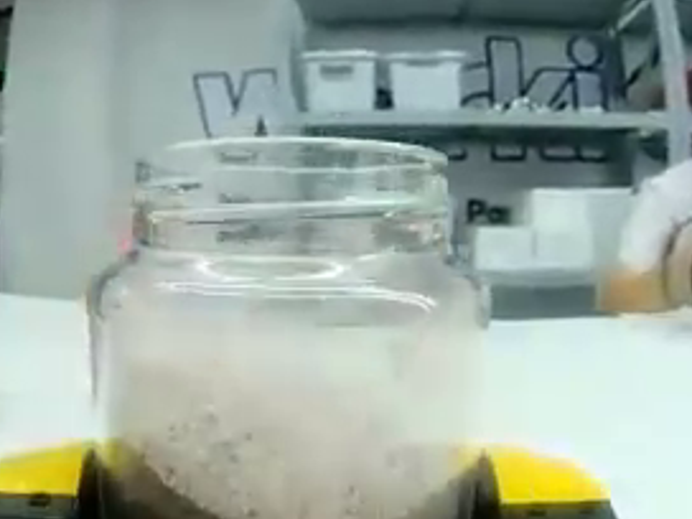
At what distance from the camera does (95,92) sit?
90.59 inches

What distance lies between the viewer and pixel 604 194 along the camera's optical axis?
1.857m

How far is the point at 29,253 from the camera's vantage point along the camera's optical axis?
2375 mm

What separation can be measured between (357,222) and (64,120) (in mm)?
2703

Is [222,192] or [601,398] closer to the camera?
[222,192]

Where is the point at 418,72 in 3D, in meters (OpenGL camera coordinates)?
(0.273, 0.670, -1.864)

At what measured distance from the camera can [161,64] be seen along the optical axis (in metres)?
2.468

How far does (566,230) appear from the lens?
184.6cm

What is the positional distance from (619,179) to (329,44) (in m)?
1.510

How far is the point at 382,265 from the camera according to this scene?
0.247ft

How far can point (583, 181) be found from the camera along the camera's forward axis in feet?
7.639

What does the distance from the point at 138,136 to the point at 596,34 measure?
7.673 ft

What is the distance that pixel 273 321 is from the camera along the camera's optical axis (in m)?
0.069

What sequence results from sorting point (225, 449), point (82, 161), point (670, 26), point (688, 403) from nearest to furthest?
1. point (225, 449)
2. point (688, 403)
3. point (670, 26)
4. point (82, 161)

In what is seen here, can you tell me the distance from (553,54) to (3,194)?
2825 mm

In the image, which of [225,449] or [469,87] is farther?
[469,87]

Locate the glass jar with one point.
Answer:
[286,408]

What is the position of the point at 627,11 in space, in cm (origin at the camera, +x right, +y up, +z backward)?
(126.3, 103.2, -194.6)
